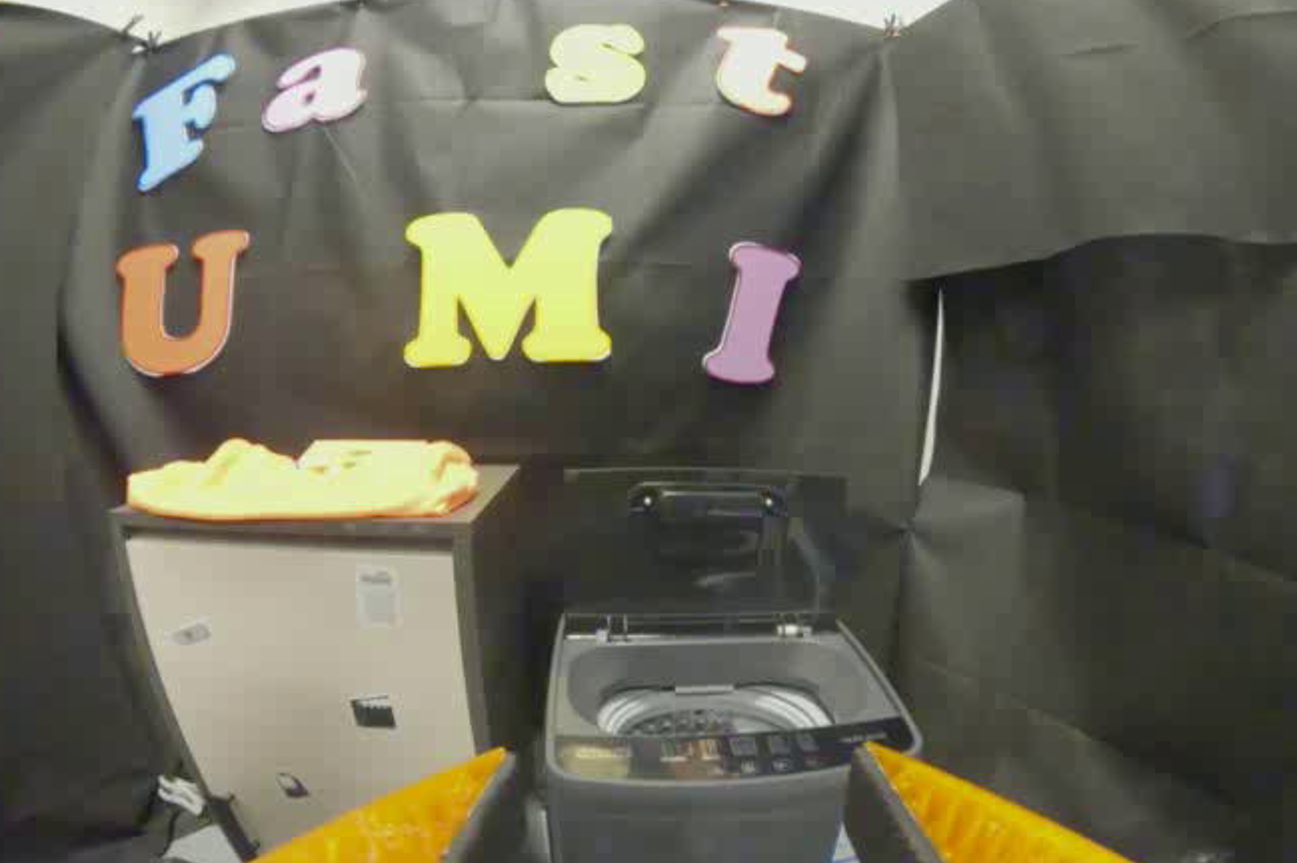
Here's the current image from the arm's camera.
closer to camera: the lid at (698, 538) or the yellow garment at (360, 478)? The yellow garment
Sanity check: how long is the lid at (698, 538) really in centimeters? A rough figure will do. 34cm
